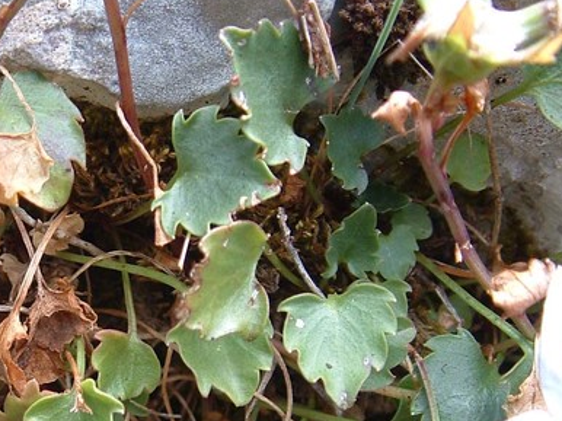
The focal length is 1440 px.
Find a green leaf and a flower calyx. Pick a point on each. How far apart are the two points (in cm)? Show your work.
Green leaf: at (271, 88), depth ≈ 23.5 cm
Flower calyx: at (475, 15), depth ≈ 19.3 cm
Gap across the image ≈ 2.3 cm
Depth gap = 23.5 - 19.3 = 4.2 cm
Distance = √(gap across the image² + depth gap²) = √(2.3² + 4.2²) = 4.8 cm
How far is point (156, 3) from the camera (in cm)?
24.2
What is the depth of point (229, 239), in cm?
22.0
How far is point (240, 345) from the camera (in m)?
0.232
